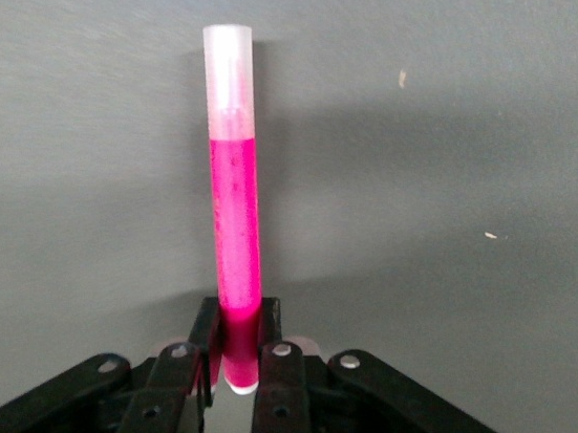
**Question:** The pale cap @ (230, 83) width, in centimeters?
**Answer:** 1.4 cm

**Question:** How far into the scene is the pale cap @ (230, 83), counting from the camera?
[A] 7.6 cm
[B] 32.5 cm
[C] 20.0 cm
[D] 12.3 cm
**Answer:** D

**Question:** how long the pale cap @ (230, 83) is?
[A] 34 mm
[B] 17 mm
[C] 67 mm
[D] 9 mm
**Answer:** A

